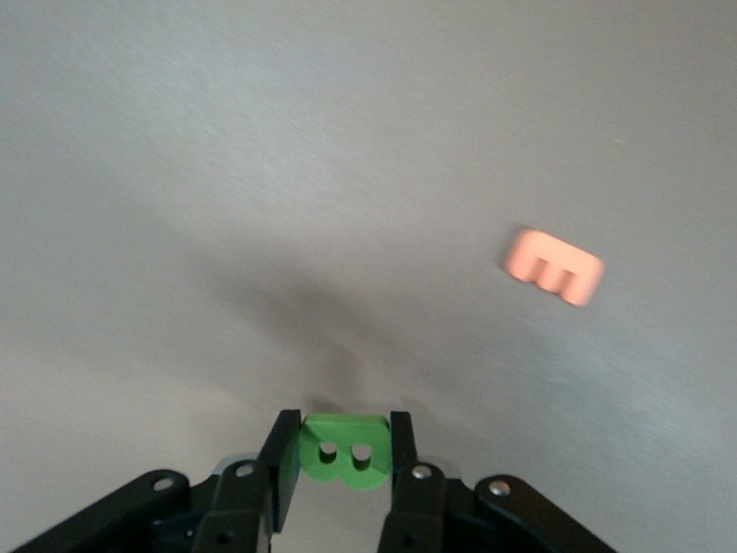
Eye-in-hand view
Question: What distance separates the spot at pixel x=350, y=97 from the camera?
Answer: 17.0cm

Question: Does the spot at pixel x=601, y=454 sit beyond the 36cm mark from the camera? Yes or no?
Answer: no

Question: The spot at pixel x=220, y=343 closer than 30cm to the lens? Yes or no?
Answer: yes

